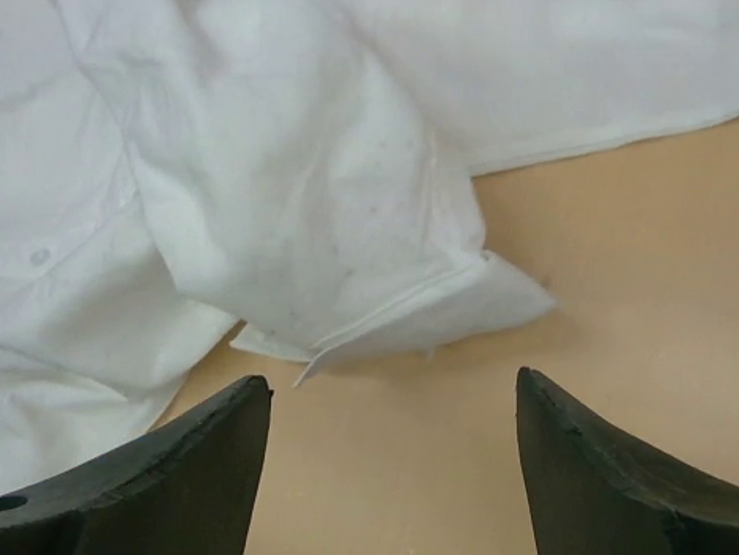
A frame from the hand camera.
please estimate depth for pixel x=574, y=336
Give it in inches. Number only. 12.1
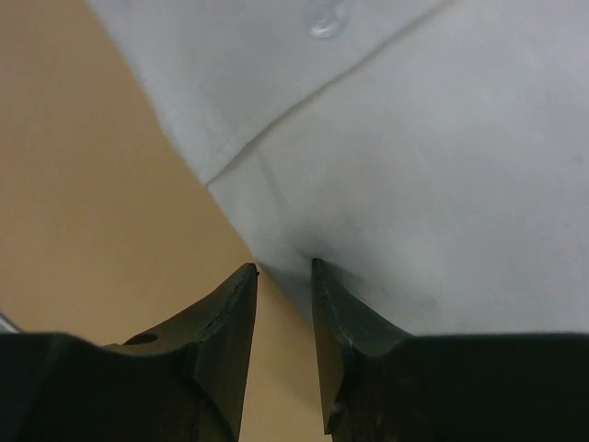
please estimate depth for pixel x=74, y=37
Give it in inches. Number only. 6.1
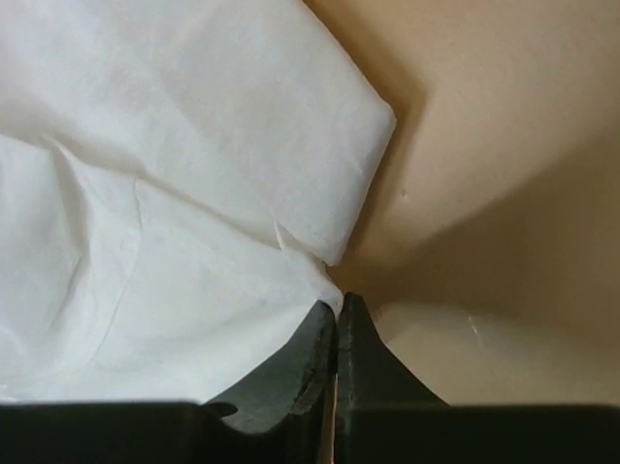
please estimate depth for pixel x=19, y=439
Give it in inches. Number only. 1.4
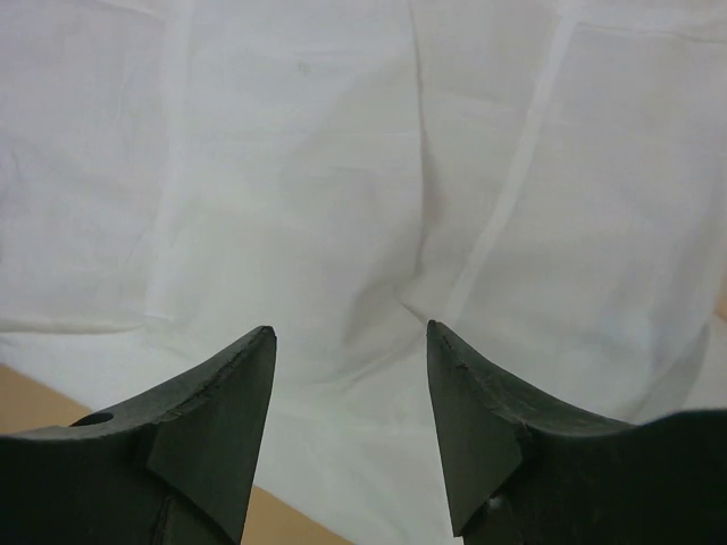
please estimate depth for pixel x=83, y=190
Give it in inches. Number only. 13.3
